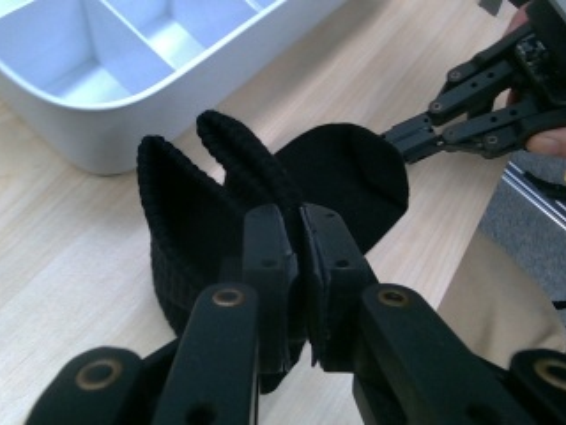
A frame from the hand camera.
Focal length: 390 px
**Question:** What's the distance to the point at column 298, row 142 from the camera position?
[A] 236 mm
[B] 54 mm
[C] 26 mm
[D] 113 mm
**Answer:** [A]

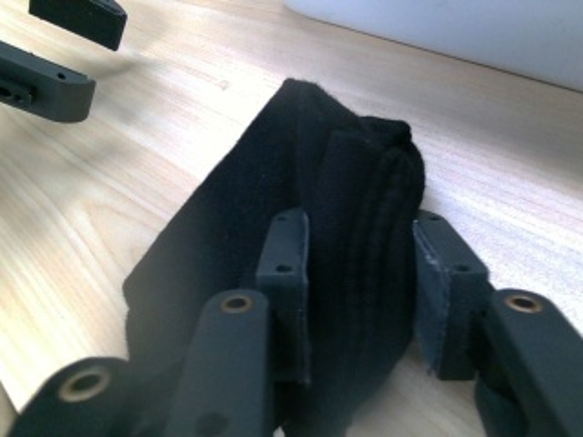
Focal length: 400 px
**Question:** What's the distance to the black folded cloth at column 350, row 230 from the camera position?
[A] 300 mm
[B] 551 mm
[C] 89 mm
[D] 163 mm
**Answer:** [C]

